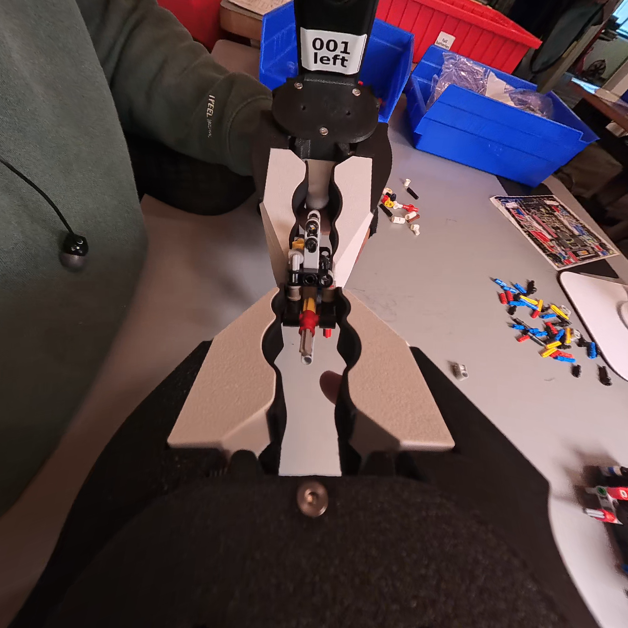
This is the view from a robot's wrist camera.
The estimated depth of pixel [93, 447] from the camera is 163 millimeters.
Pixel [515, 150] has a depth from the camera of 471 millimeters.
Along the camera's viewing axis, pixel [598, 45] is 4267 millimeters out.
